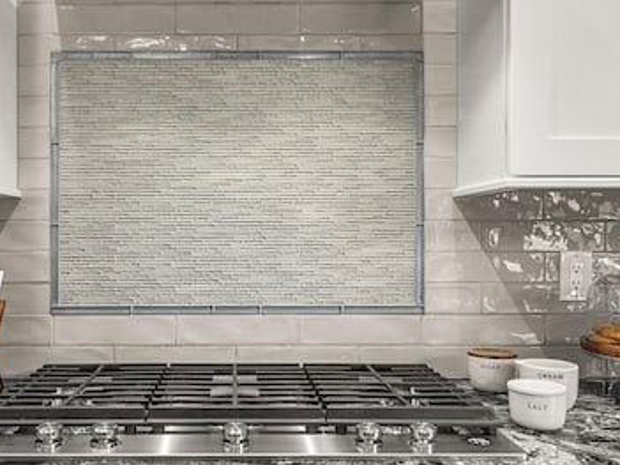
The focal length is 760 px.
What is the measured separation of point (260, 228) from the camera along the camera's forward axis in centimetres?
205

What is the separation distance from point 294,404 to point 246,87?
92 cm

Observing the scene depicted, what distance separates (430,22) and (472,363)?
0.92 meters

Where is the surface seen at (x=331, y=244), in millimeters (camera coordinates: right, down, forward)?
(56, 35, 2065)

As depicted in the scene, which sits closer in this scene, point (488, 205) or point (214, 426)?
point (214, 426)

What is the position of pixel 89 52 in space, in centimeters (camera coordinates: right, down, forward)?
(-60, -49, 202)

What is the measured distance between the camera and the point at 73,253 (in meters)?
2.01

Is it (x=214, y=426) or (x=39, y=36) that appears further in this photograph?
(x=39, y=36)

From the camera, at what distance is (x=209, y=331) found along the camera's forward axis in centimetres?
204

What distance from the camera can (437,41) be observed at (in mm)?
2083

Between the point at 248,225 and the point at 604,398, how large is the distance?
0.99 meters

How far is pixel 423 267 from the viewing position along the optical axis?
2.08m

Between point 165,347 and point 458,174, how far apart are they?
921 millimetres

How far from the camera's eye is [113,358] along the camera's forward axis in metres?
2.02

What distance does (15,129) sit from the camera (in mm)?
1980

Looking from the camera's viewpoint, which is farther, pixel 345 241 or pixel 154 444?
pixel 345 241

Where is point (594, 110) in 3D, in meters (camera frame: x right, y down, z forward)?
(0.61, -0.26, 1.69)

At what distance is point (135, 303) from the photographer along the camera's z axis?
2.03 meters

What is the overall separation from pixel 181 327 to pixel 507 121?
0.99m

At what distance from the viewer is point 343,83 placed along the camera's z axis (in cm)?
207

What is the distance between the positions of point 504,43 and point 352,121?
0.50 meters
